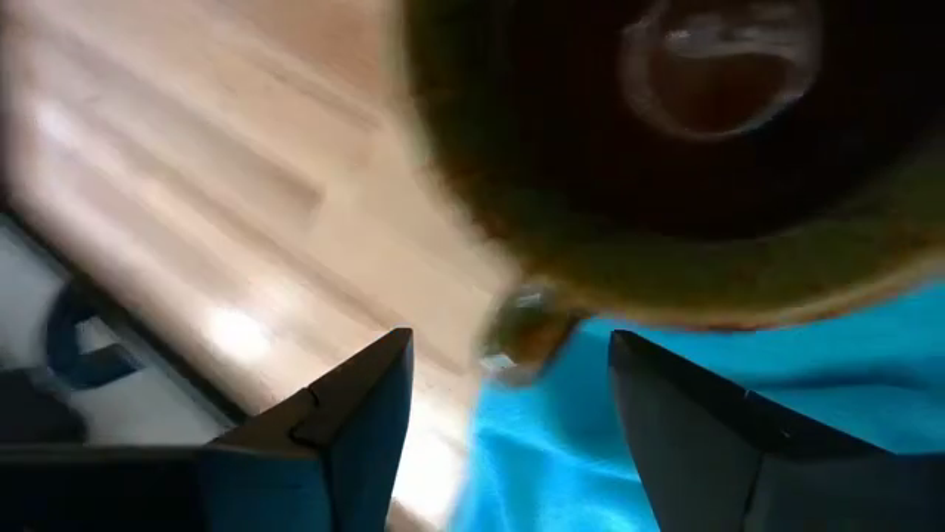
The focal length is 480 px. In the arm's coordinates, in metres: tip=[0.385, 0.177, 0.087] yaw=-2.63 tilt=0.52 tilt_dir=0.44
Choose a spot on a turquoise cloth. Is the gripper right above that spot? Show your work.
Turquoise cloth: at (851, 368)
Going straight down, the gripper lands at: (520, 353)
Offset right in the image ≈ 0.077 m
Offset up in the image ≈ -0.024 m
Image right, in the arm's axes = (cos(yaw), sin(yaw)) = (cos(-2.63), sin(-2.63)) = (-0.872, -0.490)
Image up, in the arm's axes = (-sin(yaw), cos(yaw)) = (0.490, -0.872)
Move = offset right × image right + offset up × image up = 0.077 × (-0.872, -0.490) + (-0.024) × (0.490, -0.872) = (-0.079, -0.017) m
Goal = tip + move = (0.385, 0.177) + (-0.079, -0.017) = (0.306, 0.160) m
Distance to move = √((-0.079)² + (-0.017)²) = 0.081 m
Lined up (within 0.02 m)? 0.081 ≥ 0.02, so no
